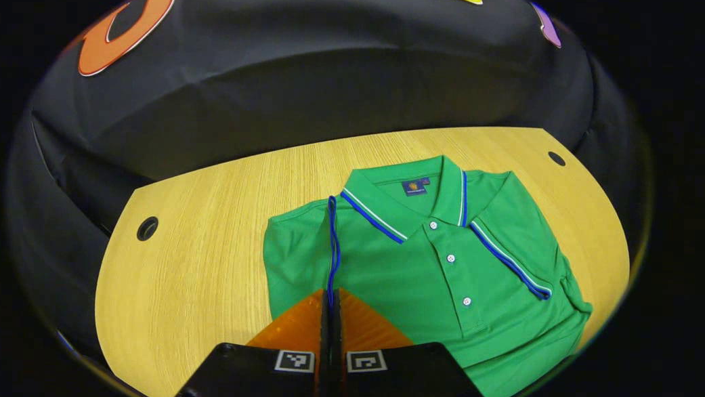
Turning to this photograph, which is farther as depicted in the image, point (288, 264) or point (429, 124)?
point (429, 124)

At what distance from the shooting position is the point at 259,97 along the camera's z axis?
0.267 m

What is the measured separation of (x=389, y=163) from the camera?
1.031ft

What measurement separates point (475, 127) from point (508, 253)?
1.068 feet

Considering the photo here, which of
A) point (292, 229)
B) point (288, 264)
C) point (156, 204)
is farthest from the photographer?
point (156, 204)

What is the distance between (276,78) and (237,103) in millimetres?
74

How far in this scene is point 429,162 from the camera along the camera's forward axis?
0.291 metres

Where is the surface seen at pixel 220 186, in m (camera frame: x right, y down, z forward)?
(-0.210, -0.024, 0.301)

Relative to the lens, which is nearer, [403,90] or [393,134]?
[403,90]

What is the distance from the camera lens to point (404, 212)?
23.9 cm

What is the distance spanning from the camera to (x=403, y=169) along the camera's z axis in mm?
289

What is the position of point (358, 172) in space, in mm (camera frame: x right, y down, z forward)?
(8, -39, 286)

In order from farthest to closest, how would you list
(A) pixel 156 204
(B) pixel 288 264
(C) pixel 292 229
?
(A) pixel 156 204
(C) pixel 292 229
(B) pixel 288 264

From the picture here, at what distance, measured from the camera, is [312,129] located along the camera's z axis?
34.0cm

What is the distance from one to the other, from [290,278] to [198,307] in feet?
0.378

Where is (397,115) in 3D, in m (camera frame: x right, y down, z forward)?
(0.080, -0.163, 0.346)

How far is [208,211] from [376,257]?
243mm

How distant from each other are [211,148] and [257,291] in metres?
0.292

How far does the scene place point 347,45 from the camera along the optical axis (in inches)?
8.98

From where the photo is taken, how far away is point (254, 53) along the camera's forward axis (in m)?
0.209

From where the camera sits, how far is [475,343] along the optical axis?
0.402ft

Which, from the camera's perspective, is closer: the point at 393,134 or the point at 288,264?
the point at 288,264
